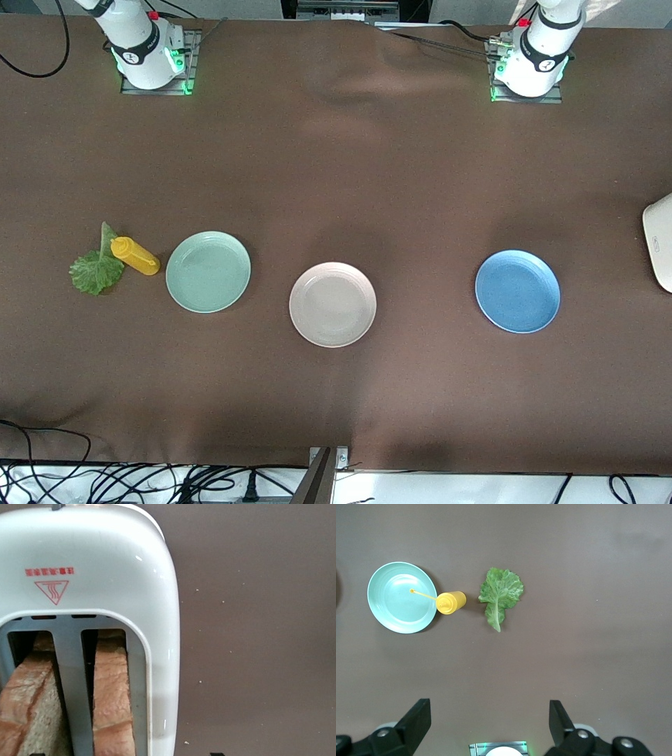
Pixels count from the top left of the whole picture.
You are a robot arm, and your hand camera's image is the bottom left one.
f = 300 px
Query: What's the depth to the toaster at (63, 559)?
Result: It's roughly 14.5 centimeters from the lens.
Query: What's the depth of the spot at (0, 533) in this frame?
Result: I'd say 14.1 centimeters.
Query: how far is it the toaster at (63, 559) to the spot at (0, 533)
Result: 3.3 centimeters
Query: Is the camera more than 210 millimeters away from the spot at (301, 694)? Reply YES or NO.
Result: YES
